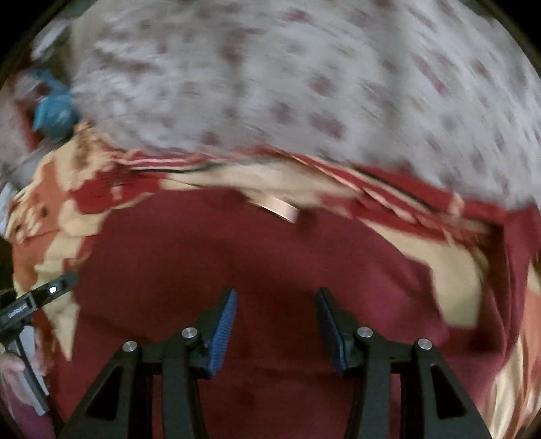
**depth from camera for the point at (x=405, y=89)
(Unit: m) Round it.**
I'd say 0.15m.

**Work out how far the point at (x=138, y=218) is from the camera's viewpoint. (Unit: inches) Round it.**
Roughly 9in from the viewpoint.

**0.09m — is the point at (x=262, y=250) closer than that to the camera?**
No.

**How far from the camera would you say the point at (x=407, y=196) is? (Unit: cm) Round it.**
Depth: 19cm.

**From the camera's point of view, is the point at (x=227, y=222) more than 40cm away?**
No.

